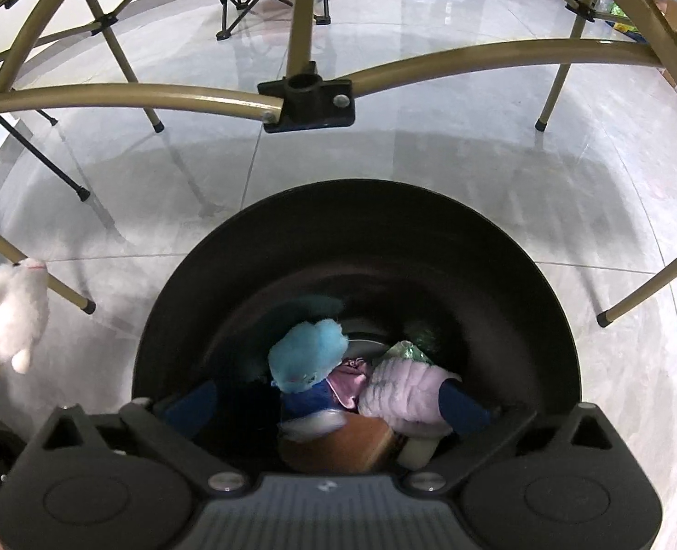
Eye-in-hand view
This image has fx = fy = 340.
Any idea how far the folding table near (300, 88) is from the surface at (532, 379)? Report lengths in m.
Somewhere around 0.196 metres.
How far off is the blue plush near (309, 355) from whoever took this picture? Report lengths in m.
0.315 metres.
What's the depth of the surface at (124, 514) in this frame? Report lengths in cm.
Its depth is about 3.7 centimetres.
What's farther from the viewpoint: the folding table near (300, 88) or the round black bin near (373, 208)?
The round black bin.
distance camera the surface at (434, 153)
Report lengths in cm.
The surface at (434, 153) sits about 54.7 centimetres away.
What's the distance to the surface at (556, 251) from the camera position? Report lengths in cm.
The camera is 45.7 centimetres from the surface at (556, 251).
